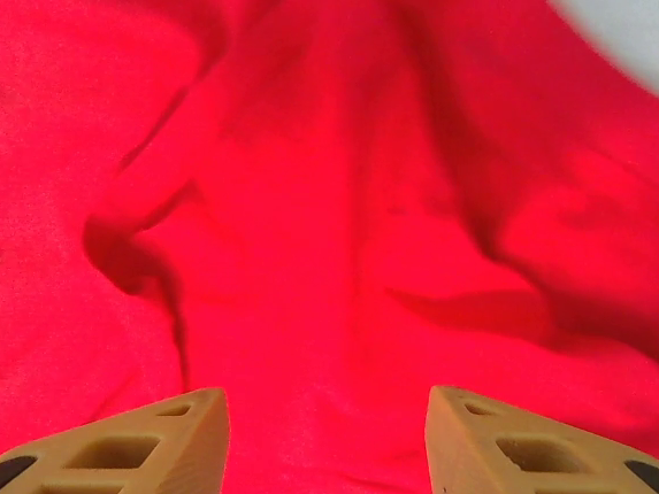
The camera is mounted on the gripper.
Where along the depth axis is point x=32, y=277, counting from the camera? I need it in m. Answer in a sentence. Point x=32, y=277 sits 0.220 m from the camera.
Could you estimate how far point x=297, y=406 is from the camera? I need it in m. Answer in a sentence. In camera coordinates, point x=297, y=406 has a depth of 0.196 m.
Looking at this photo, is point x=510, y=185 farther from the camera than point x=600, y=430? Yes or no? no
What's the camera depth reading for point x=611, y=367? I need it in m. Answer in a sentence. Seen from the camera, point x=611, y=367 lies at a depth of 0.147 m.
How distant is point x=600, y=430 from point x=297, y=406? I need it in m. Answer in a sentence. The Euclidean distance from point x=297, y=406 to point x=600, y=430 measures 0.116 m.
